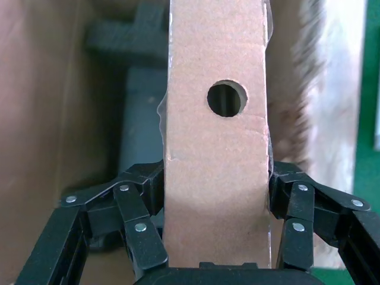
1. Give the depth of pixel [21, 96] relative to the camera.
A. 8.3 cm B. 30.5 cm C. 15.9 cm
B
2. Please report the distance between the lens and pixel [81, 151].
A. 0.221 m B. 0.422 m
B
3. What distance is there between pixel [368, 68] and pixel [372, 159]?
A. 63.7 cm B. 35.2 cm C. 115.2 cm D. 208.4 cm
B
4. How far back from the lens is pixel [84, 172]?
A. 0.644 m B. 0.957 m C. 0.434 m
C
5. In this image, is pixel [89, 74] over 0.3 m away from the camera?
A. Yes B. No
A
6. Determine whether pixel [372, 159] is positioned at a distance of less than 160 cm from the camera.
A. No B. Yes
B
